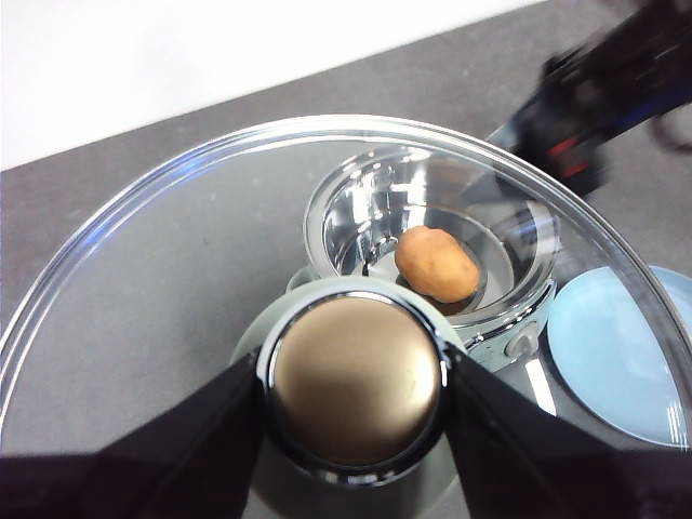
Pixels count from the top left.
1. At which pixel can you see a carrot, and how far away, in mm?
Carrot not found.
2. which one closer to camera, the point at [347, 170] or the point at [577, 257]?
The point at [347, 170].
